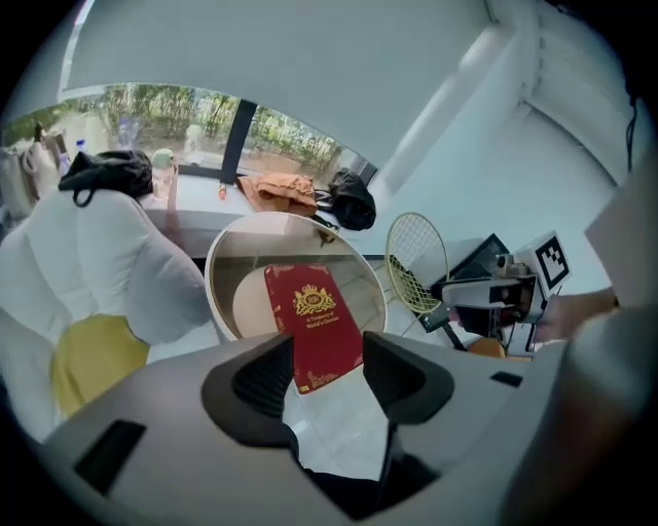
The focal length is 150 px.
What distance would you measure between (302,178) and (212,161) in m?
0.49

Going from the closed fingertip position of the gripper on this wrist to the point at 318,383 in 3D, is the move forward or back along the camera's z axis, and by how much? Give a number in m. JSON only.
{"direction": "forward", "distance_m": 0.118}

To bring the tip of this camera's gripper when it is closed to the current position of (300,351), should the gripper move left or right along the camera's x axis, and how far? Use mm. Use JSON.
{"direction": "left", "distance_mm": 60}

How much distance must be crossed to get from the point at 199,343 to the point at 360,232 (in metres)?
1.08

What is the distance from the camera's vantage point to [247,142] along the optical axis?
668 mm

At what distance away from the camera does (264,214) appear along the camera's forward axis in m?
0.56

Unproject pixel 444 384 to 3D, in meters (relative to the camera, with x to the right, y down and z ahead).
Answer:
(0.037, 0.040, 0.035)

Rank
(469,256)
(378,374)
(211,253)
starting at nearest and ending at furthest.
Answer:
1. (378,374)
2. (211,253)
3. (469,256)

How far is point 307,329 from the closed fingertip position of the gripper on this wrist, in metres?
0.21

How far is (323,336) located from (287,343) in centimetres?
23.6

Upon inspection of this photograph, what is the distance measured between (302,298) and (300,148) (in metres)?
0.98

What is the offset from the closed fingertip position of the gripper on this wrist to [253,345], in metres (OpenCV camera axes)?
(-0.049, -0.007, -0.038)

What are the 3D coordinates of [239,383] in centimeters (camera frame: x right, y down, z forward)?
(-3.7, 5.0, 4.7)

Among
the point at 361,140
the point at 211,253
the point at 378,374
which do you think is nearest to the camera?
the point at 378,374

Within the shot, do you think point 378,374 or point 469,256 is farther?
point 469,256

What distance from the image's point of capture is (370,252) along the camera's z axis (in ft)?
4.86

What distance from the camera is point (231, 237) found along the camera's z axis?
0.43 metres

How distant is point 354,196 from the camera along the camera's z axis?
770 millimetres

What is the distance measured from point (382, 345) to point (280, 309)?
267 mm

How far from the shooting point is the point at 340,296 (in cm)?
39.1

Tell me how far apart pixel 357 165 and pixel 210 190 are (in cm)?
105.3

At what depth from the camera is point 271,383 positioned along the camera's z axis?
71 millimetres

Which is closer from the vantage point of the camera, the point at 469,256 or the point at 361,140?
the point at 361,140

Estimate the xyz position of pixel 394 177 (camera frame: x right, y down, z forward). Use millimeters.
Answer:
(450, -575, 955)

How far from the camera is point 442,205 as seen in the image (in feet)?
4.16

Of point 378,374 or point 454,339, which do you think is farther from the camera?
point 454,339

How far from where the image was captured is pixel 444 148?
76.0 cm
